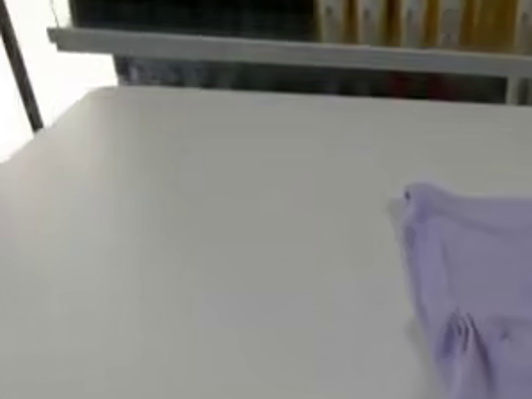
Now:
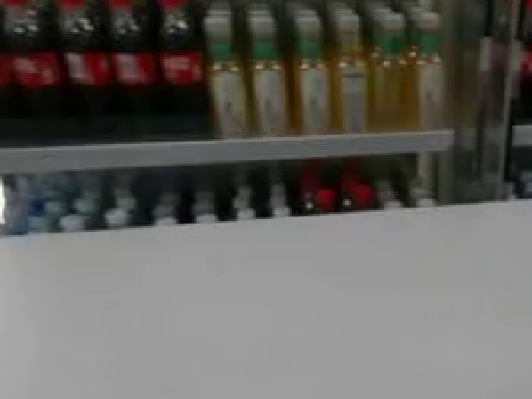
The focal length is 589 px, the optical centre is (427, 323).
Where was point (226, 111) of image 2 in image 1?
[327, 16]
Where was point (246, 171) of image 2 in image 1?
[338, 80]
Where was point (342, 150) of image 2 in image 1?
[432, 66]
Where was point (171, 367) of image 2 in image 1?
[258, 193]
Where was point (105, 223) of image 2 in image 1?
hidden
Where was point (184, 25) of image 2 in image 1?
out of view
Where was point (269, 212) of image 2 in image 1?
hidden
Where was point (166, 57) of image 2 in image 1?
out of view
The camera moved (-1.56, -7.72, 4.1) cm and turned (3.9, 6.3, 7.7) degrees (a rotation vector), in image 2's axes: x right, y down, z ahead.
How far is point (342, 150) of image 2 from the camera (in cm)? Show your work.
Same point in image 1: (432, 66)
Lens distortion: small
Corrected for the turn = (432, 66) rotated by (-3.9, -6.3, -7.7) degrees = (337, 116)
Shift in y = 116 − 150 = -34 px
Pixels from centre = 116 − 323 = -207 px
Depth = (focal length × move down − pixels from centre × move ahead) / shift = (589 × (-7.72) − (-207) × 4.1) / (-34) = (-4547.08 − (-848.7)) / (-34) = -3698.38 / (-34) = 108.8 cm
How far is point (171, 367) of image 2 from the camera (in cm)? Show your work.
Same point in image 1: (258, 193)
Lens distortion: small
Corrected for the turn = (258, 193) rotated by (-3.9, -6.3, -7.7) degrees = (174, 259)
Shift in y = 259 − 367 = -108 px
Pixels from centre = 259 − 323 = -64 px
Depth = (focal length × move down − pixels from centre × move ahead) / shift = (589 × (-7.72) − (-64) × 4.1) / (-108) = (-4547.08 − (-262.4)) / (-108) = -4284.68 / (-108) = 39.7 cm
